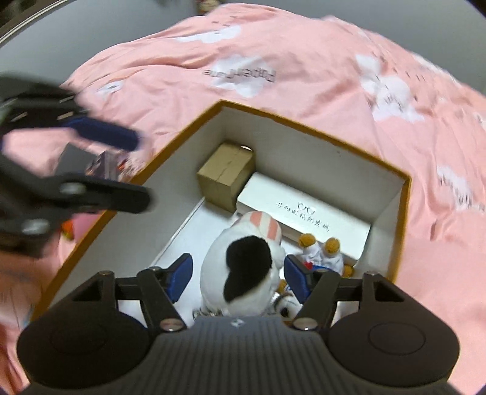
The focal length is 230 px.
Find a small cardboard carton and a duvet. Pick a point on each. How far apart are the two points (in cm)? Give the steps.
Small cardboard carton: pixel (226, 170), depth ≈ 25.4 cm
Duvet: pixel (304, 61), depth ≈ 35.7 cm
Difference in the image plane ≈ 27.1 cm
Depth difference = 35.7 - 25.4 = 10.3 cm
Distance = √(difference in the image plane² + depth difference²) = √(27.1² + 10.3²) = 29.0 cm
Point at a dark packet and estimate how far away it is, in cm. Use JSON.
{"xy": [100, 161], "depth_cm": 26.7}
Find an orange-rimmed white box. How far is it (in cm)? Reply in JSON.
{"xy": [306, 147], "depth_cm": 22.0}
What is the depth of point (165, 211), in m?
0.239
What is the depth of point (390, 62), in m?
0.404
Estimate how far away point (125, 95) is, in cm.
38.1
